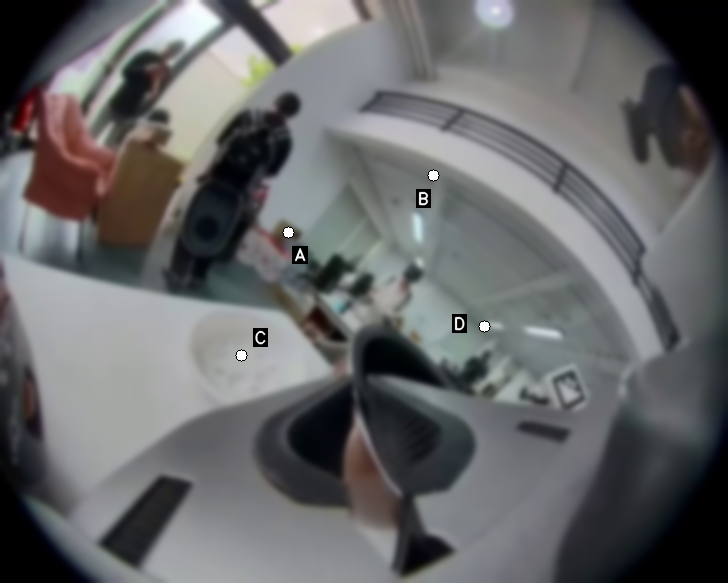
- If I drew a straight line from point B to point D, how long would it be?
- 543 cm
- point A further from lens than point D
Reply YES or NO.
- NO
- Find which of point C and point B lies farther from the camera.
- Point B
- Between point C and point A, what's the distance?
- 333 cm
